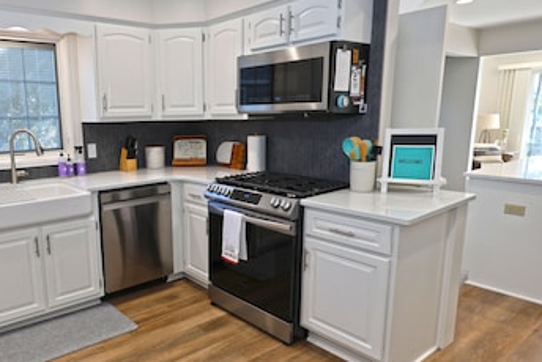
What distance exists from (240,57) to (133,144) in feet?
4.14

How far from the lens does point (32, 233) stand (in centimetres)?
238

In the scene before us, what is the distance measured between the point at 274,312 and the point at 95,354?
1.16 m

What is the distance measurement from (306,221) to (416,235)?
1.86 ft

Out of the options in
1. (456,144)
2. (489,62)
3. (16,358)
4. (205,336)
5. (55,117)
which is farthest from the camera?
(489,62)

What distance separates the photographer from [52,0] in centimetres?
273

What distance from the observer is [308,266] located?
99.6 inches

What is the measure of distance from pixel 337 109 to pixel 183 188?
1339mm

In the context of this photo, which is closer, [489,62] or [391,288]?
[391,288]

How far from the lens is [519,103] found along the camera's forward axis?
8437 mm

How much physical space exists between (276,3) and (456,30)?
3.67 meters

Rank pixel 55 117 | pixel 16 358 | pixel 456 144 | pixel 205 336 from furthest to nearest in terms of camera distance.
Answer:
pixel 456 144 → pixel 55 117 → pixel 205 336 → pixel 16 358

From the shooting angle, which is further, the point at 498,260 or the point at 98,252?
the point at 498,260

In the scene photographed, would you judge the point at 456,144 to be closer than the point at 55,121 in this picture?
No

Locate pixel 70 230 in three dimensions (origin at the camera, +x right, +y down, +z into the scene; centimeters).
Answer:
(-141, 35, 258)

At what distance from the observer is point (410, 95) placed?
3275 mm

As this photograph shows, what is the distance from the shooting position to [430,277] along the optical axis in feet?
8.39

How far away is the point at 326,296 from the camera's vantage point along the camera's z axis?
8.13ft

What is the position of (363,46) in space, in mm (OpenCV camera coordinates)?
(541, -860, 2817)

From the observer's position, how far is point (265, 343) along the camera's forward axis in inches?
103

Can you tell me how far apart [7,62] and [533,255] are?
14.0ft

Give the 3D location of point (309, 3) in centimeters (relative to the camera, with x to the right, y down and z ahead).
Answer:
(21, -115, 278)

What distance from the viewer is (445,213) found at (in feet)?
8.41
